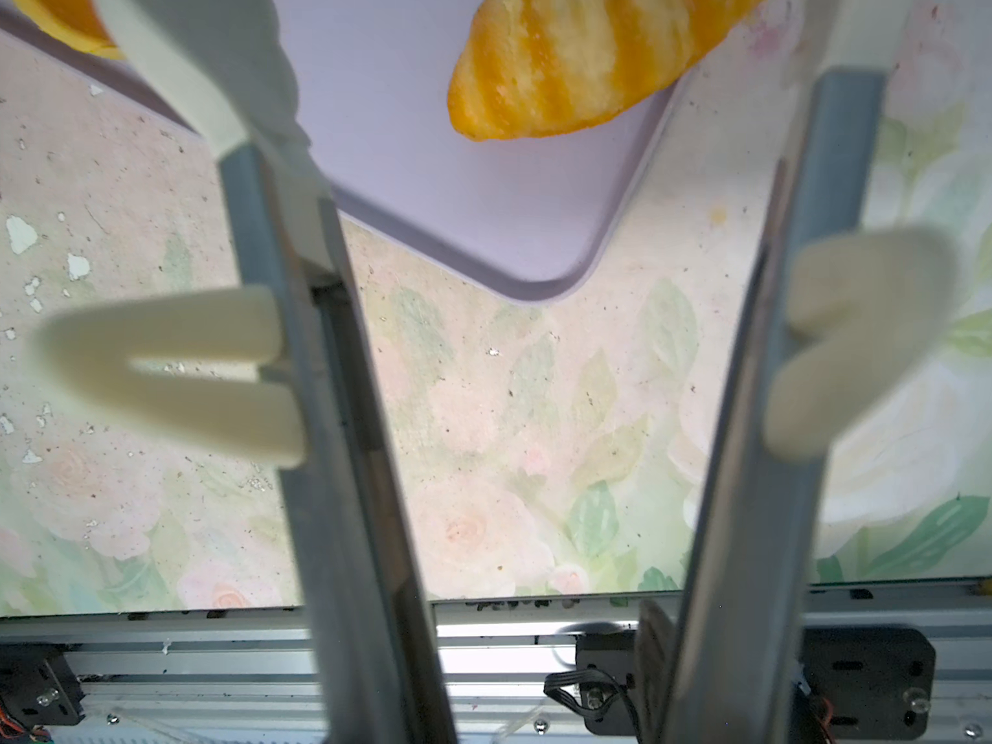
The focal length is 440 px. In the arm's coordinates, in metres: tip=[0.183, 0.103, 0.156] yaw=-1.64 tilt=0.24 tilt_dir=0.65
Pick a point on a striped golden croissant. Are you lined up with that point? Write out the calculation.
Striped golden croissant: at (597, 55)
Going straight down, the gripper lands at: (569, 392)
Error right in the image ~ 0.010 m
Error up in the image ~ 0.129 m
Image right, in the arm's axes = (cos(yaw), sin(yaw)) = (cos(-1.64), sin(-1.64)) = (-0.069, -0.998)
Image up, in the arm's axes = (-sin(yaw), cos(yaw)) = (0.998, -0.069)
Move = error right * image right + error up * image up = 0.010 * (-0.069, -0.998) + 0.129 * (0.998, -0.069) = (0.128, -0.019) m
Target = tip + move = (0.183, 0.103) + (0.128, -0.019) = (0.311, 0.084) m
Length of the move = sqrt(0.128**2 + (-0.019)**2) = 0.129 m
Lined up (within 0.02 m)? 0.129 >= 0.02, so no
